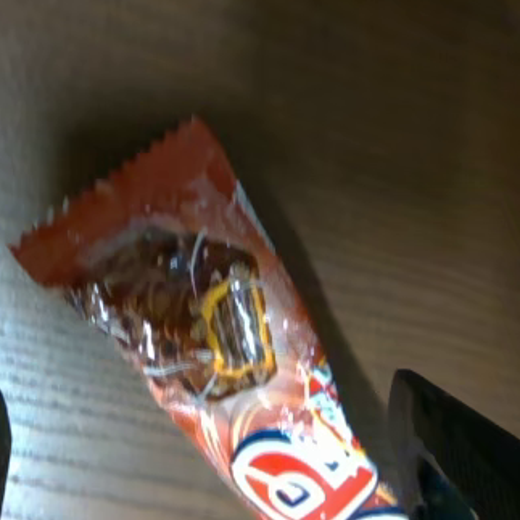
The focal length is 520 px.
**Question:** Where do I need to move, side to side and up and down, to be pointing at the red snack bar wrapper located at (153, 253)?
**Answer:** Go 0.8 centimetres left and 1.8 centimetres up.

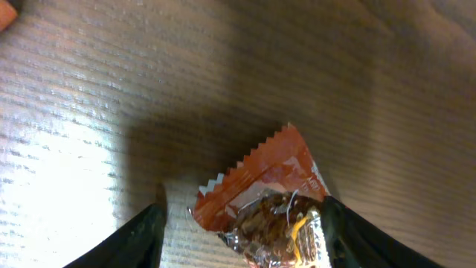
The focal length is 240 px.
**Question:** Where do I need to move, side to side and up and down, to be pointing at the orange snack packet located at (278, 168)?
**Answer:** Go 1.6 centimetres right and 2.1 centimetres up.

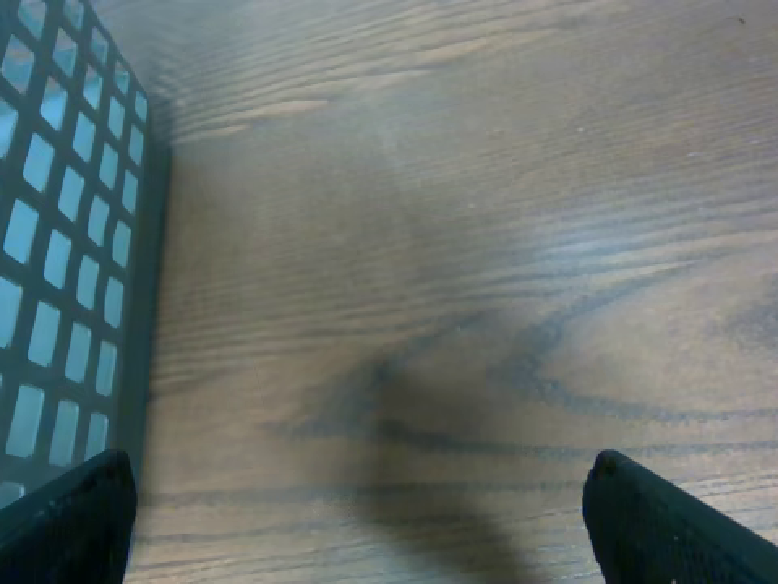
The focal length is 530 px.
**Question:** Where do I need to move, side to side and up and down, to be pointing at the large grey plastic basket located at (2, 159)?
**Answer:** Go 14.2 centimetres left and 2.8 centimetres up.

